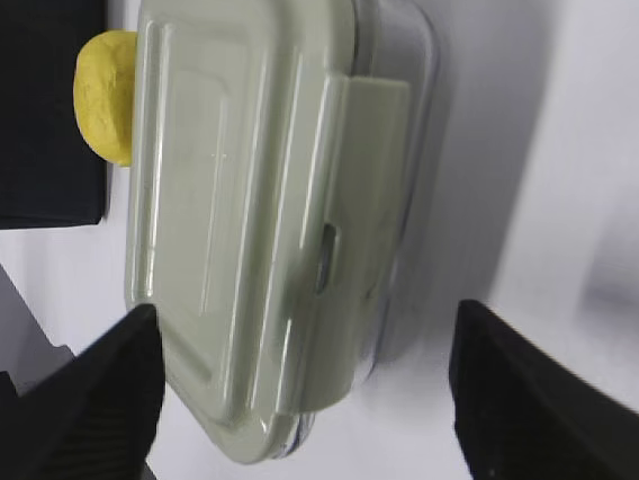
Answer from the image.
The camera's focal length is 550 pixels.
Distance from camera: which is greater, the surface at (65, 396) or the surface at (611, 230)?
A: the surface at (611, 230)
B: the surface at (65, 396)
A

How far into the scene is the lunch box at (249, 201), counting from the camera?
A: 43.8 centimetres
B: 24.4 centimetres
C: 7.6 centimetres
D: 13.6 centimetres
D

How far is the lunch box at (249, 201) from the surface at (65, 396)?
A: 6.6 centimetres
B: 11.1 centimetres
A

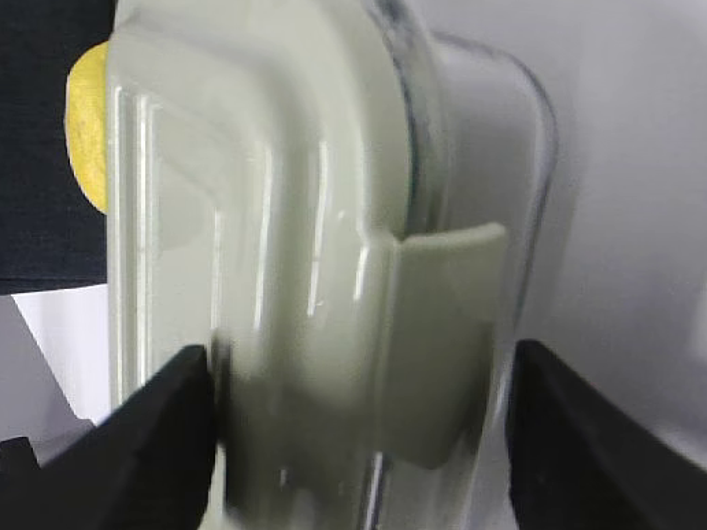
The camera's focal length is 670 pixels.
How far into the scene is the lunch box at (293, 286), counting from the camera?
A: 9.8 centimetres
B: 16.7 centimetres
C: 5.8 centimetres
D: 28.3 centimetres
A

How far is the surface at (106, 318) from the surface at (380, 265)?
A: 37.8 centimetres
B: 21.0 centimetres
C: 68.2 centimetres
A

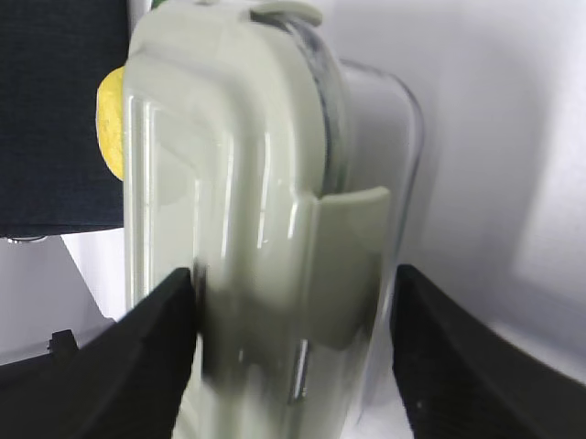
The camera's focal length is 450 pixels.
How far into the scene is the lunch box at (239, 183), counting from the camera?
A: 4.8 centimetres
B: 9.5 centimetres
B

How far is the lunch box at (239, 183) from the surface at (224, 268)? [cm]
2.1 centimetres.

